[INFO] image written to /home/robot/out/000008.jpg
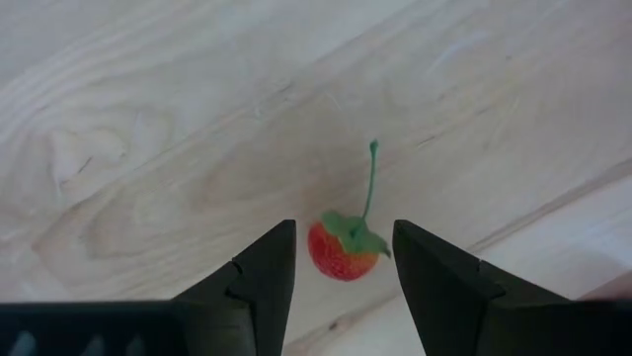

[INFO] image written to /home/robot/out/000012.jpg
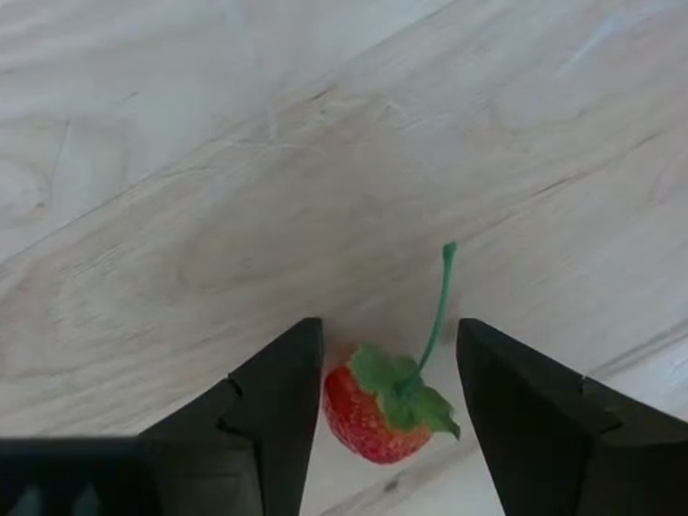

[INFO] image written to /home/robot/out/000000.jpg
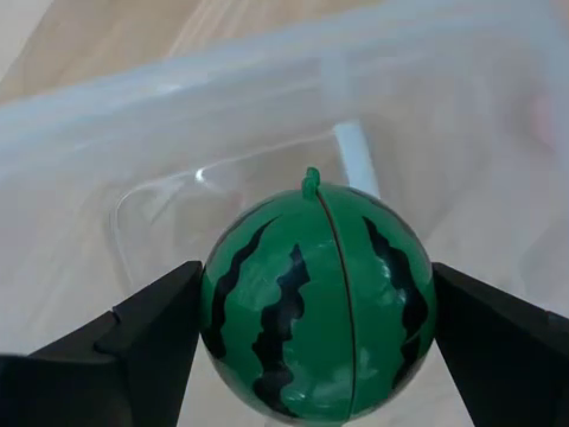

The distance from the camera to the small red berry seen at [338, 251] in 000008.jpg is 12.5 centimeters.
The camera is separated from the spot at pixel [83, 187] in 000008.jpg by 12.1 centimeters.
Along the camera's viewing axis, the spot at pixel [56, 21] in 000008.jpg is 10.9 centimeters out.
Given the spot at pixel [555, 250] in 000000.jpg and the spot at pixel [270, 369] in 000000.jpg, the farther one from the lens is the spot at pixel [555, 250] in 000000.jpg.
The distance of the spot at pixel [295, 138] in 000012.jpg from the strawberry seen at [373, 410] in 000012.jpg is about 6.3 centimeters.
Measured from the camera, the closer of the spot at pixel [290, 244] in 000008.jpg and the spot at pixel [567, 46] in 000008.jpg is the spot at pixel [290, 244] in 000008.jpg.
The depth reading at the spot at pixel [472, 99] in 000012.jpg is 9.9 centimeters.
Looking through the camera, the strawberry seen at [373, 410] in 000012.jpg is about 10.5 centimeters away.
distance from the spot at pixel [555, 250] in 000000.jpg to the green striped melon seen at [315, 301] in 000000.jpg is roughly 16.4 centimeters
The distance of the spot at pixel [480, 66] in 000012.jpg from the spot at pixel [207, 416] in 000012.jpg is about 8.6 centimeters.
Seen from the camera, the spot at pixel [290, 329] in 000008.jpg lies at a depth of 13.7 centimeters.
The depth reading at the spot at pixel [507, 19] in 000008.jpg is 11.4 centimeters.
